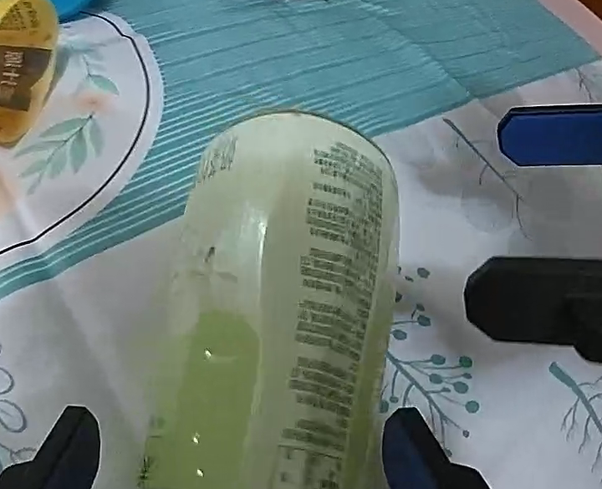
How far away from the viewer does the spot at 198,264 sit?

11.9 cm

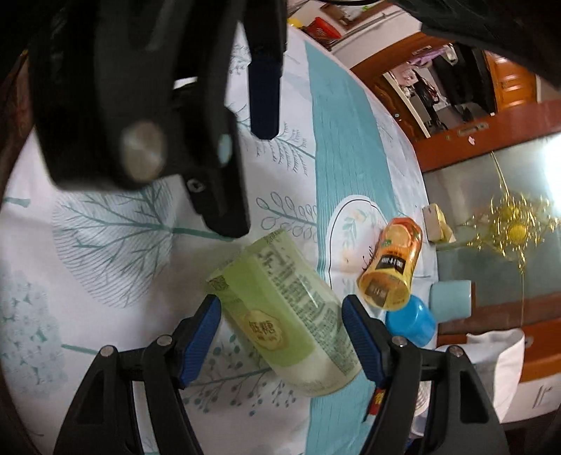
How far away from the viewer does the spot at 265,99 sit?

10.6 cm

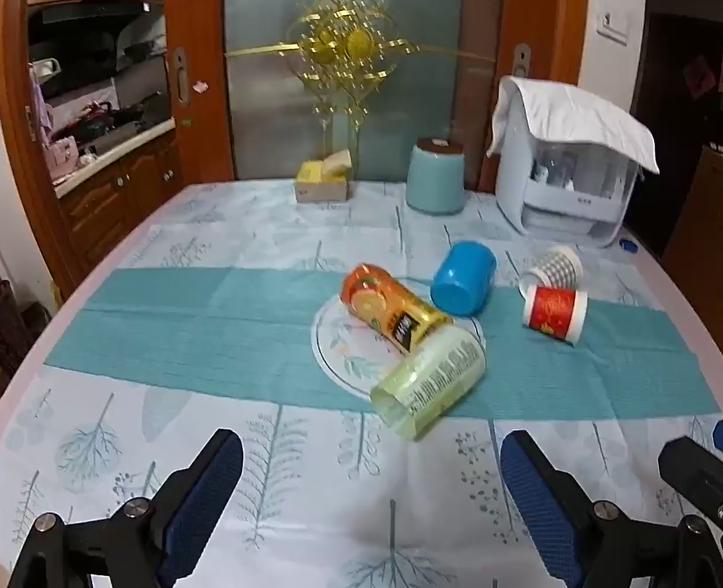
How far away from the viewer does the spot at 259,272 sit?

50.4 cm

